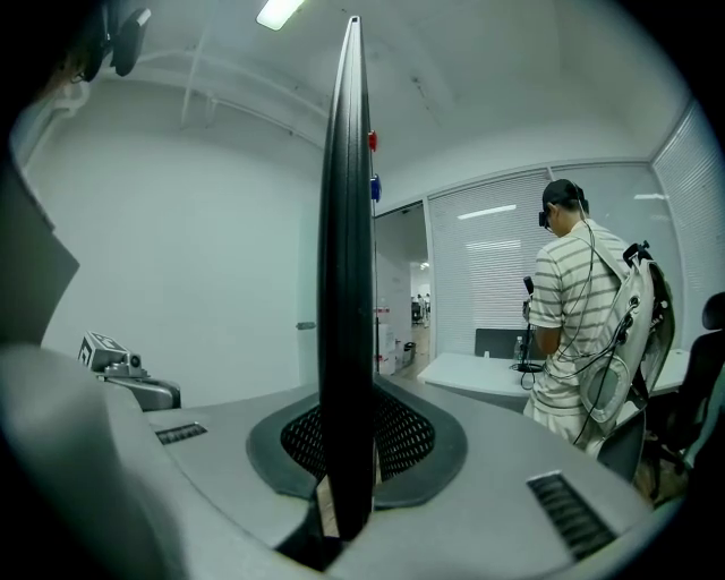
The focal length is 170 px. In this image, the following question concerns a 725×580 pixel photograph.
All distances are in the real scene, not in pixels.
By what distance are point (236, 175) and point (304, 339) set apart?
1.757 m

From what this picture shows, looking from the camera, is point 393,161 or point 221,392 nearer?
point 221,392

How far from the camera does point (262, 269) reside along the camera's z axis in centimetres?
142.7

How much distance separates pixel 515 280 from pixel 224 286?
7.840 ft

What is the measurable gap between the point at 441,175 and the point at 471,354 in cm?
178.7

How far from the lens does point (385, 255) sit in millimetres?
2320

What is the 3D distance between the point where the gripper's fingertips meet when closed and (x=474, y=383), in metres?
1.153

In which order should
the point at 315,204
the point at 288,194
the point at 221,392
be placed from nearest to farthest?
the point at 221,392
the point at 288,194
the point at 315,204

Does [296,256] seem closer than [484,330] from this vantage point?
No

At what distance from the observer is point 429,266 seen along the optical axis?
1.645 metres

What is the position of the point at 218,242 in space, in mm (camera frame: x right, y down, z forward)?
(-1224, -379, 1160)

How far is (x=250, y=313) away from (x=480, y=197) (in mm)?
2296

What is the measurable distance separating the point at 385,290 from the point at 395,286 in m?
0.229

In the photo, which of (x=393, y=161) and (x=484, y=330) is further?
(x=393, y=161)

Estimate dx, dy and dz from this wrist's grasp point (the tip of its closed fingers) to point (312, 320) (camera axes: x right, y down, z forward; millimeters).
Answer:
(-537, 282, 1630)

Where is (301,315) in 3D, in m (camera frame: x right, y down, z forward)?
(-0.627, 0.277, 1.663)

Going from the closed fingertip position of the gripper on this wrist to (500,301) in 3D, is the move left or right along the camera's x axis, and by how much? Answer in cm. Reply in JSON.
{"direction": "right", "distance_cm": 114.9}

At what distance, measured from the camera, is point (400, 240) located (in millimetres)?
2377

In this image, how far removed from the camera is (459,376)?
1000mm

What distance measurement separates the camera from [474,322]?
136.5cm

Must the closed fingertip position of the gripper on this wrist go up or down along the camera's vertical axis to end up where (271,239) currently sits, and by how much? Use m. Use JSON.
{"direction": "up", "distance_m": 0.517}

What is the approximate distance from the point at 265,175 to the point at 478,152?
213.8cm

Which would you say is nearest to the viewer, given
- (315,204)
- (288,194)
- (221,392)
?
(221,392)

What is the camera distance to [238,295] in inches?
49.94

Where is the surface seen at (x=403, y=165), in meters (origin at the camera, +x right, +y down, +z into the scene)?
(0.475, -1.463, 1.776)

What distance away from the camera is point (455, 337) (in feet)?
4.827

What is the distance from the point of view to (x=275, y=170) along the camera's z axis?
150.9 centimetres
